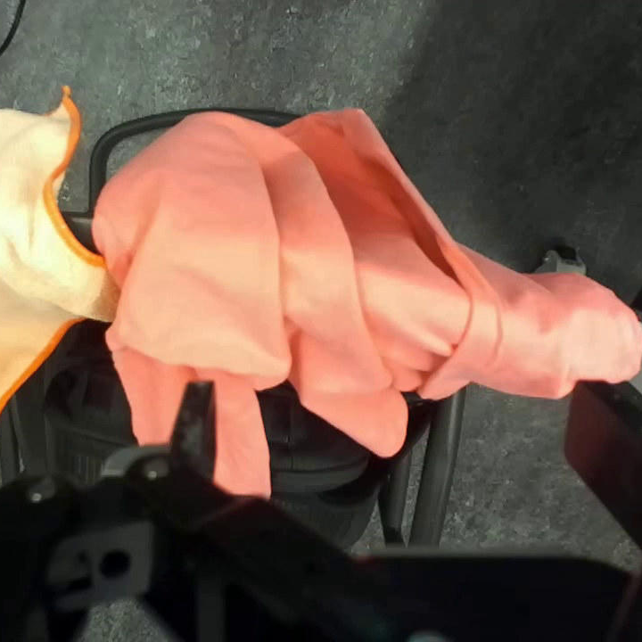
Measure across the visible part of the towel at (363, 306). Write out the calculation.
Real size ≈ 26.5 cm
Edges: (303, 117), (404, 433)
Size in pixels = √((404 − 303)² + (433 − 117)²) = 332 px
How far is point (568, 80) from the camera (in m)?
1.138
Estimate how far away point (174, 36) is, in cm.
117.7
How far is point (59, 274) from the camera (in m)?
0.309
